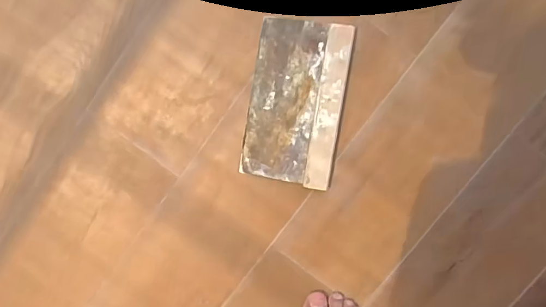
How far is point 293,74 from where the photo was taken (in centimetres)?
52.8

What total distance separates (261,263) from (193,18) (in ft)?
1.088

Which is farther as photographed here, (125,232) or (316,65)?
(125,232)

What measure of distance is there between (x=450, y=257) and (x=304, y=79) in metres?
0.299

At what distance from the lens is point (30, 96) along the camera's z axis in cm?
55.6

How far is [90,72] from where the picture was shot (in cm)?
54.7

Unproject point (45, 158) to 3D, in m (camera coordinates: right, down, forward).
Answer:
(-0.305, 0.006, 0.567)

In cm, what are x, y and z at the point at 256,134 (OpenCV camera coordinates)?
(-2.1, -2.5, 54.4)

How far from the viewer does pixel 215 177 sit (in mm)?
555

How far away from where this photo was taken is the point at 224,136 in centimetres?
54.8

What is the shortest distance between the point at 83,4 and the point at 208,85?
0.186 meters

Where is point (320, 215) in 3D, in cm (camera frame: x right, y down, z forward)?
(6.3, 8.2, 55.6)

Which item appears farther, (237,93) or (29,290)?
(29,290)

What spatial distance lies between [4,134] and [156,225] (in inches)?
9.35

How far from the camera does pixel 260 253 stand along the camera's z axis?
571mm

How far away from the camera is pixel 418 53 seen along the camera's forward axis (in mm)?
519

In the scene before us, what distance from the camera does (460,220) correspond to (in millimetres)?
545

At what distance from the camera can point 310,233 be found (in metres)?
0.561

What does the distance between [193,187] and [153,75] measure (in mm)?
154

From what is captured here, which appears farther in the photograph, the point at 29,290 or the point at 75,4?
the point at 29,290

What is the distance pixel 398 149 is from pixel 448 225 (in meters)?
0.120
